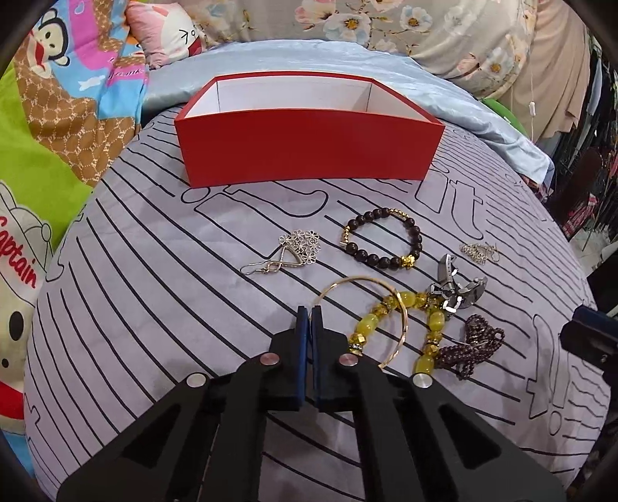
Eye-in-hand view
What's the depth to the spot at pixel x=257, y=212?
About 17.1 centimetres.
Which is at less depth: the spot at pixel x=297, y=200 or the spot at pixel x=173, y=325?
It's the spot at pixel x=173, y=325.
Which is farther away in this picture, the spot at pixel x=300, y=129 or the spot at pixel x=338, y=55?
the spot at pixel x=338, y=55
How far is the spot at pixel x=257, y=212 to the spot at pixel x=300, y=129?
Somewhere around 6.9 centimetres.
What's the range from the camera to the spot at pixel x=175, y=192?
I'd say 17.7 centimetres.
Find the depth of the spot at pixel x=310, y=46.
Looks like 72.7 centimetres.
